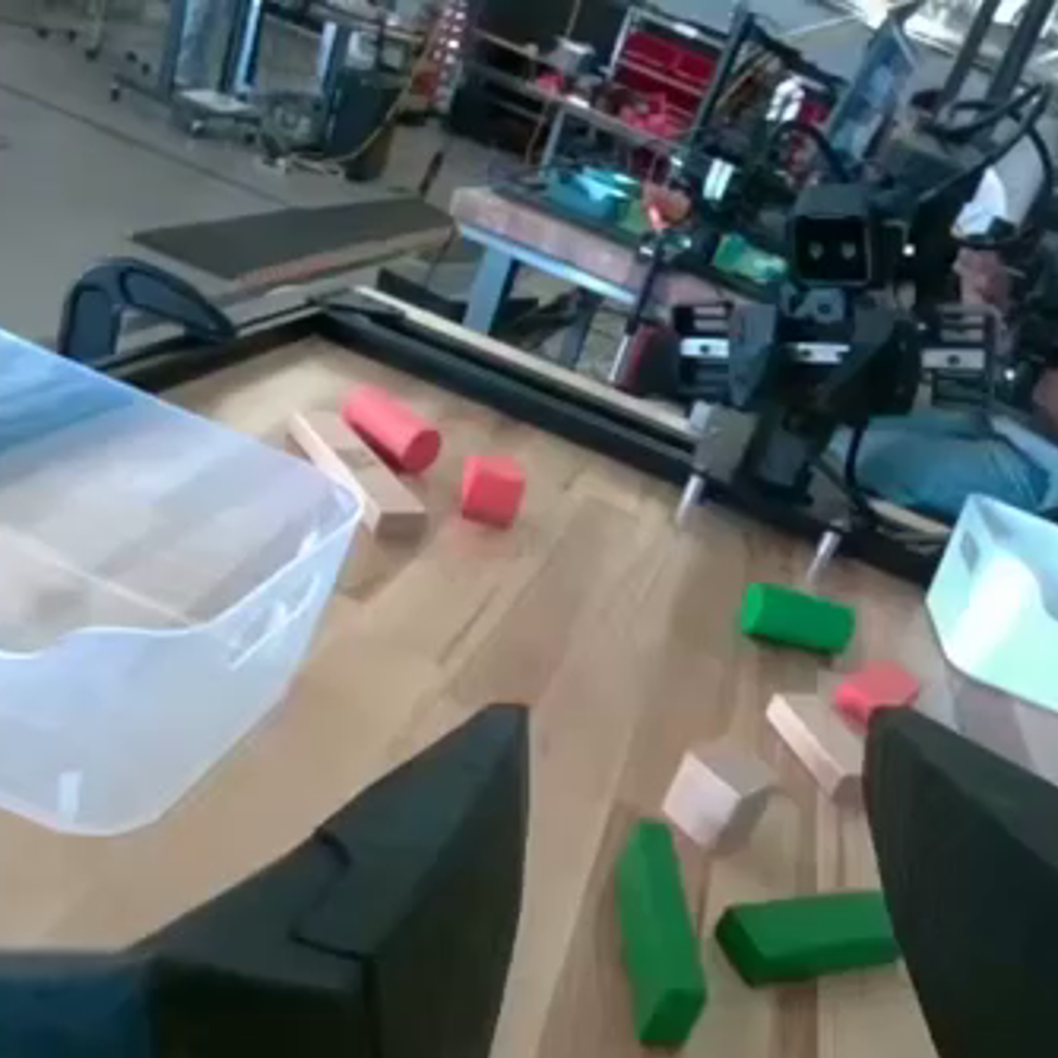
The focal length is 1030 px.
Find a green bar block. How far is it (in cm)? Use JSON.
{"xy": [793, 939], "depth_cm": 35.8}
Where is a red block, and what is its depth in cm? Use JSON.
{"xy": [400, 432], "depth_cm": 61.7}
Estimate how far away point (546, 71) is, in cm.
470.6
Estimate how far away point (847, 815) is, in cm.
46.7
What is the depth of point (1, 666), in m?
0.28
